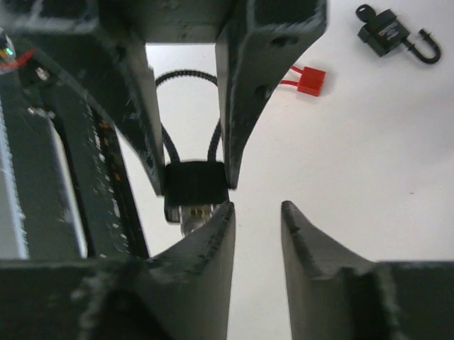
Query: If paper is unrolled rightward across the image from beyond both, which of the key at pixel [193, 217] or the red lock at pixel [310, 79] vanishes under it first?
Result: the key
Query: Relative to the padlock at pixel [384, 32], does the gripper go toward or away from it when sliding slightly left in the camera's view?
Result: away from
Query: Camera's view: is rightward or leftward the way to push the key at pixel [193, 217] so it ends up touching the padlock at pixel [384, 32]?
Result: rightward
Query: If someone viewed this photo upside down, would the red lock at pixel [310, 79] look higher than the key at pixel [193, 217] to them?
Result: no
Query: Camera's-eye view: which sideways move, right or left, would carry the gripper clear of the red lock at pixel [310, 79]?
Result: left
